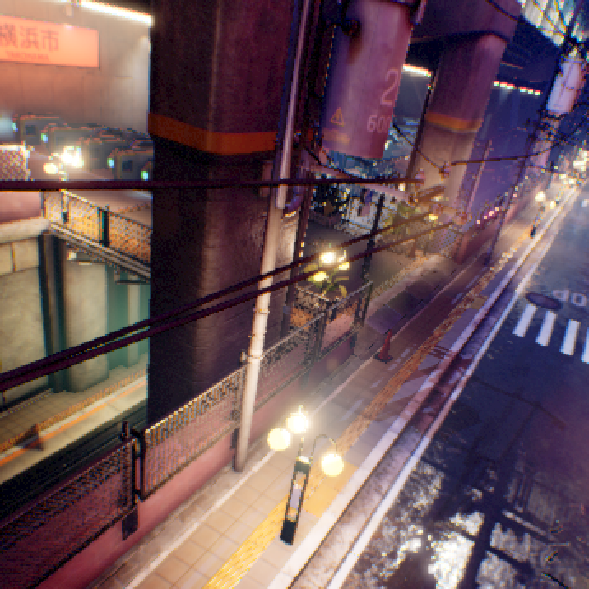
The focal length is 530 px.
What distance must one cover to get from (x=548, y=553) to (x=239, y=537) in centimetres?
537

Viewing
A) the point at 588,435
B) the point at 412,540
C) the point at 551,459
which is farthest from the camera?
the point at 588,435

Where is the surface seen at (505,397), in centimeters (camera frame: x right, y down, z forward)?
(545, 267, 1282)

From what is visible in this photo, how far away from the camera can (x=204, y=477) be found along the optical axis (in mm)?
8474

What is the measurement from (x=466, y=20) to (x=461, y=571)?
17.3 meters

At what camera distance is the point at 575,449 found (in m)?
11.2

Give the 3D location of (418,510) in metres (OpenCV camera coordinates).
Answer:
(2.25, 3.91, 8.92)

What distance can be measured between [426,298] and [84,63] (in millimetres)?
19328

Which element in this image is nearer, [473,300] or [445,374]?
[445,374]

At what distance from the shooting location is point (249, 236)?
10018 millimetres

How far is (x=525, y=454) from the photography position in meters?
10.8

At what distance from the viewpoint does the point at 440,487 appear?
9.52 metres

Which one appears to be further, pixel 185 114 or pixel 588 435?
pixel 588 435

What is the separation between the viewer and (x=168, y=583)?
691cm

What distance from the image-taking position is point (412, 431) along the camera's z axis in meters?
10.9

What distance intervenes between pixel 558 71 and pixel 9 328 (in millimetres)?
19572

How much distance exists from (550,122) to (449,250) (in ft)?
103

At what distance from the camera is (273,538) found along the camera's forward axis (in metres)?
7.75

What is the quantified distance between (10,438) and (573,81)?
849 inches

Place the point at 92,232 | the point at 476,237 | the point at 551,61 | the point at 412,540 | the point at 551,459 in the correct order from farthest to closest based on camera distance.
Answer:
the point at 551,61
the point at 476,237
the point at 92,232
the point at 551,459
the point at 412,540

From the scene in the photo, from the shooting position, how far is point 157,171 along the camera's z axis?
9343 millimetres

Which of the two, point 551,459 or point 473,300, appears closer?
point 551,459

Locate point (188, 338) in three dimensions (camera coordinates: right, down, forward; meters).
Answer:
(-1.95, 0.88, 10.15)
